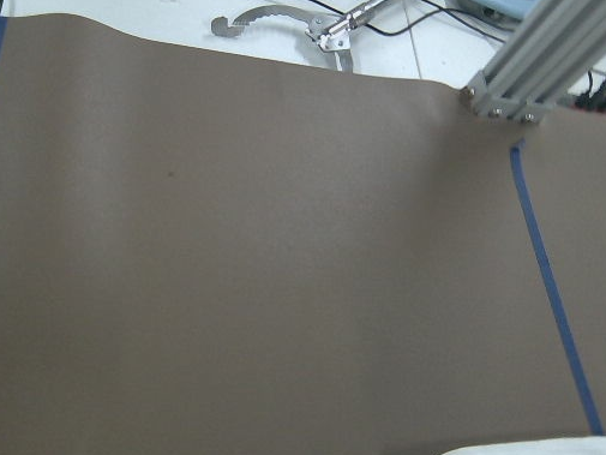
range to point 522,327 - 38.8 cm
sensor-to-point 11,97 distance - 35.4 cm
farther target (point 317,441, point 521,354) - Point 521,354
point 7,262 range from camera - 30.4 cm
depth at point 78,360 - 29.1 cm
